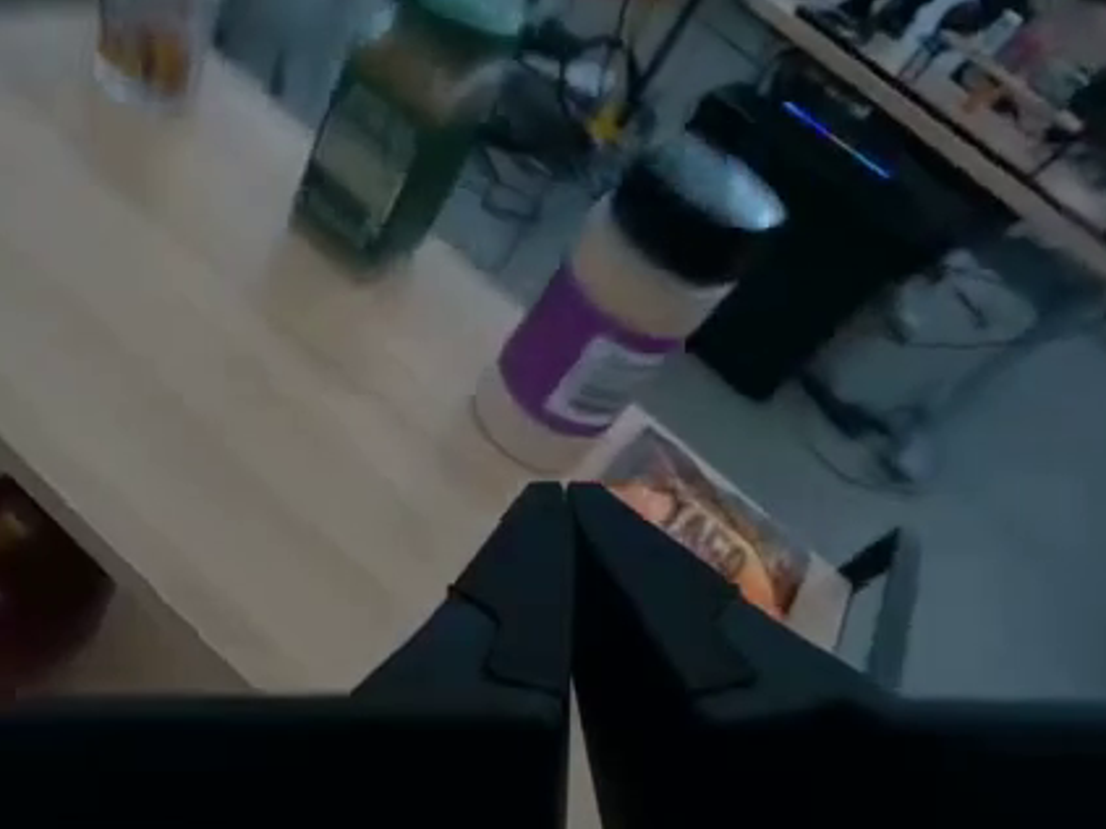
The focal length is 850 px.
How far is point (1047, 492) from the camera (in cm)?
251.8
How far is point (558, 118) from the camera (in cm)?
260.2
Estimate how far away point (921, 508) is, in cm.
217.5
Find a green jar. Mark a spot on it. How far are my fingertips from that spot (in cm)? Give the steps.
Where the fingertips would meet: at (568, 511), depth ≈ 10.9 cm
Green jar: at (419, 77), depth ≈ 27.0 cm
Ahead = object depth - fingertip depth = 27.0 - 10.9 = 16.1 cm
Right of the fingertips ≈ -3.2 cm
Down from the fingertips ≈ -11.1 cm
Straight-line distance = √(ahead² + right² + down²) = √(16.1² + (-3.2)² + (-11.1)²) = 19.8 cm
